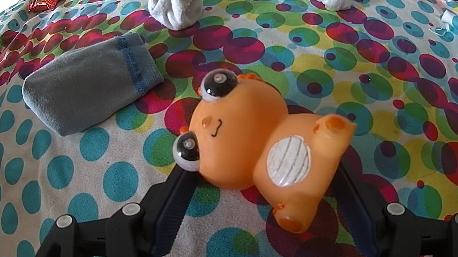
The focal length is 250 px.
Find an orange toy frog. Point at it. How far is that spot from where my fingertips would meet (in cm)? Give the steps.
Where the fingertips would meet: pixel (263, 162), depth: about 12.9 cm
Orange toy frog: pixel (242, 140), depth: about 9.2 cm
Ahead = object depth - fingertip depth = 9.2 - 12.9 = -3.7 cm
Right of the fingertips: about -0.8 cm
Down from the fingertips: about -1.9 cm
Distance = sqrt(ahead^2 + right^2 + down^2) = sqrt((-3.7)^2 + (-0.8)^2 + (-1.9)^2) = 4.2 cm
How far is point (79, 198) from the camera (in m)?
0.107
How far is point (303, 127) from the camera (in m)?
0.089
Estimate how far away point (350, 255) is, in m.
0.094
